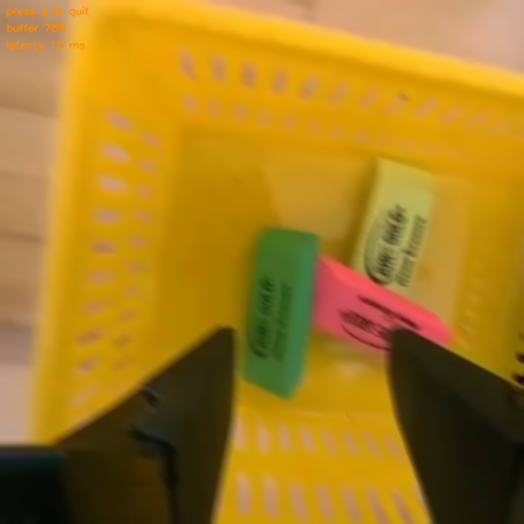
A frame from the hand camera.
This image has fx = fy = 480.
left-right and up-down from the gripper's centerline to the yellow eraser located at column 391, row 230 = 2.6 cm right, 1.3 cm up.
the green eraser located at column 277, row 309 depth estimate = 13.9 cm.
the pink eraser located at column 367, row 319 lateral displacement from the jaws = 1.7 cm right.
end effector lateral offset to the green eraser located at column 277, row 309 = 1.0 cm left.
